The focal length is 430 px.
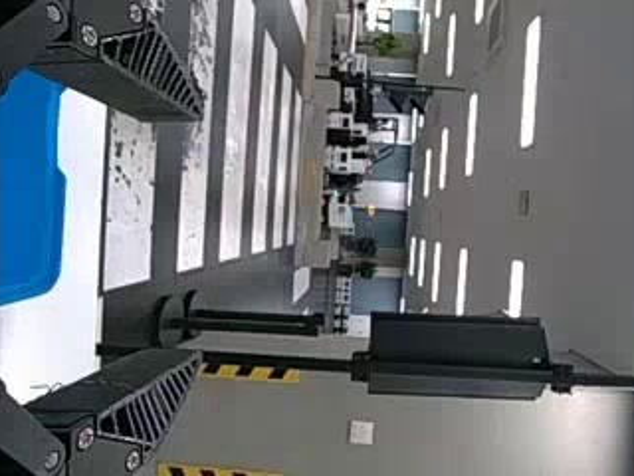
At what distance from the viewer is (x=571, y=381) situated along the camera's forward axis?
1.538 m

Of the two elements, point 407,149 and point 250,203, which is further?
point 407,149

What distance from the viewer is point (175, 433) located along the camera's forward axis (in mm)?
2531

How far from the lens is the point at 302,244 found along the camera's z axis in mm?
7103

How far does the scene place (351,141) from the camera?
9823 mm

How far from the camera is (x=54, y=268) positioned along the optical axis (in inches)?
17.42

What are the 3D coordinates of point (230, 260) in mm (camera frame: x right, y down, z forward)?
(-718, 193, 3707)

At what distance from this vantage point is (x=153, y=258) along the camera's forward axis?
7.870ft

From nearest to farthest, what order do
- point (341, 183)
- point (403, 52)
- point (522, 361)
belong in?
point (522, 361), point (341, 183), point (403, 52)

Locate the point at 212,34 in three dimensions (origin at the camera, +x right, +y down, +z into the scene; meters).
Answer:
(-0.700, -1.382, 2.965)

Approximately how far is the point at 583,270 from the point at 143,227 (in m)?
2.910

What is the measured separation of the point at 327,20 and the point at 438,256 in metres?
4.804

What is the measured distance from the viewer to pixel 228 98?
3.390 metres

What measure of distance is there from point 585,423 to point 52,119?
2.754 meters

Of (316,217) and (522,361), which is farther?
(316,217)

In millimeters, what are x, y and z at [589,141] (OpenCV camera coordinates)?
(2003, -709, 2968)

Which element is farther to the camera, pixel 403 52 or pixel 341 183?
pixel 403 52

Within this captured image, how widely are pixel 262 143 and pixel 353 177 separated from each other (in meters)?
6.335

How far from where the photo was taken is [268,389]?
2.464 metres

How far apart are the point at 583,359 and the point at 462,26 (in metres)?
6.908

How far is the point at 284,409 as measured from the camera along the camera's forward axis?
2.453m

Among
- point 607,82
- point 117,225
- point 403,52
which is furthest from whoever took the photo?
point 403,52

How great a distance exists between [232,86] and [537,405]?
3072mm
